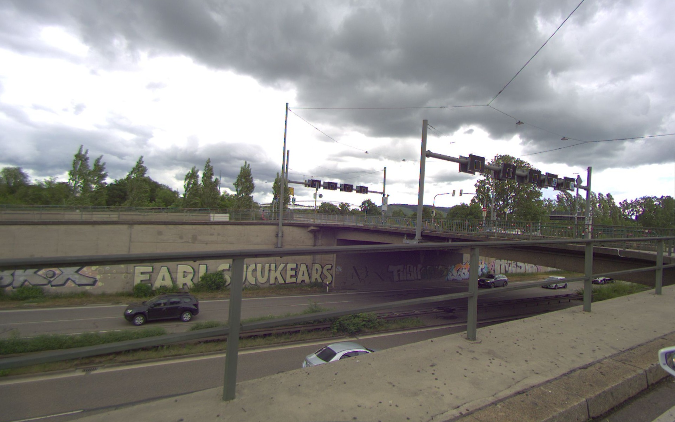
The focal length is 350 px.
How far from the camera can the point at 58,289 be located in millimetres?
26267

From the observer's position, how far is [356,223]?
32.3 m

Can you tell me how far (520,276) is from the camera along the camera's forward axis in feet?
174

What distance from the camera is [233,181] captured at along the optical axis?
4512 centimetres

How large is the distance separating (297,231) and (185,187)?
51.8 feet

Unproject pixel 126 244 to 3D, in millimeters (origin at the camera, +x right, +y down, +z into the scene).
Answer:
(-17724, 2478, 28765)

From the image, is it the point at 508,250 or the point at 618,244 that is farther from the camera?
the point at 508,250

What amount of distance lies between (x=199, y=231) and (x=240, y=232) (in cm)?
368

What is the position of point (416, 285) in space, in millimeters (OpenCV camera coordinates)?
(9023, 8132, 40922)

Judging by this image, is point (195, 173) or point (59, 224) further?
point (195, 173)

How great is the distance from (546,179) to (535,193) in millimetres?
50634

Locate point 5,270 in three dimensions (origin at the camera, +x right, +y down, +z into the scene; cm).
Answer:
(-2416, 397, 2501)

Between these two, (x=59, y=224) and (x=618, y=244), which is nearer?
(x=618, y=244)

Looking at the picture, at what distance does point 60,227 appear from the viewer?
26.6 metres

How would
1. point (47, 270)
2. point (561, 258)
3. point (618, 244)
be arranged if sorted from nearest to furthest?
1. point (618, 244)
2. point (561, 258)
3. point (47, 270)

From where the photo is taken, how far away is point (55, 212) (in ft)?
103

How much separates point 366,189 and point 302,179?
12382 mm

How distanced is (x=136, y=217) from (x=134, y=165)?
13.0 m

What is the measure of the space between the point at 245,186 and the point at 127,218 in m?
16.9

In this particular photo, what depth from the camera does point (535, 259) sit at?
19518 mm

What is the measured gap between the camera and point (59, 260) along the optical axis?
86.9 ft

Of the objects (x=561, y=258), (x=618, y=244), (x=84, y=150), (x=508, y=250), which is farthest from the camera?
(x=84, y=150)

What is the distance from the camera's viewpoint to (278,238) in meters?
34.9
